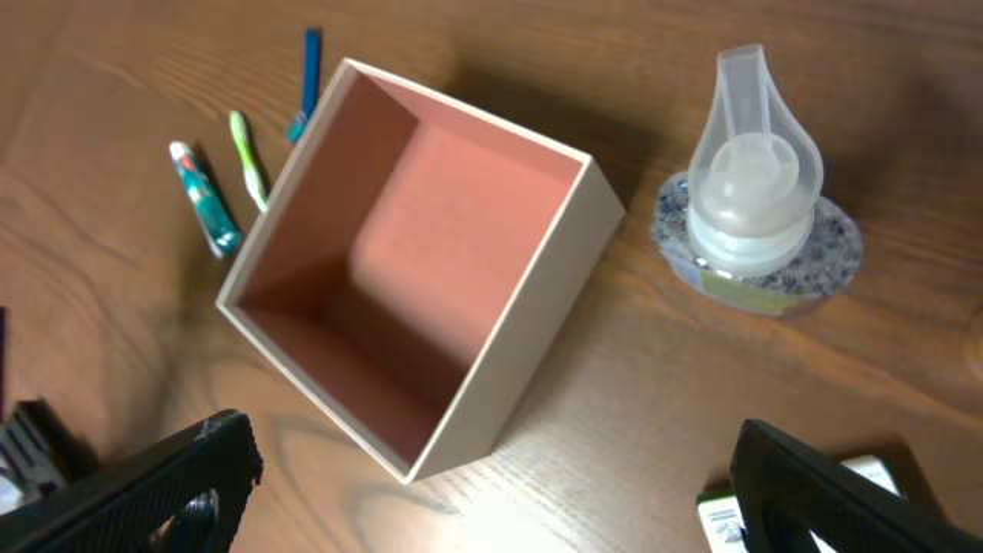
Aiming the tool tip at the bottle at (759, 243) without moving forward requires 9 cm right and 1 cm up.
The forward offset of the bottle from the gripper's fingertips along the tool axis is 9 cm.
